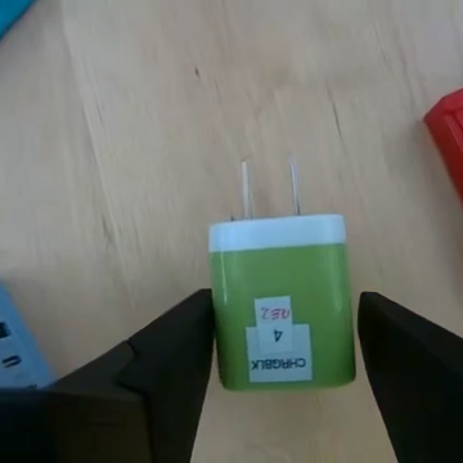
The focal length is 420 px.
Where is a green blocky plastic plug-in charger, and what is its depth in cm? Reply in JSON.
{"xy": [282, 297], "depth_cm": 9.0}
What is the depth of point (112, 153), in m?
0.128
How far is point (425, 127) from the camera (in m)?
0.123
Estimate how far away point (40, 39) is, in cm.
13.2
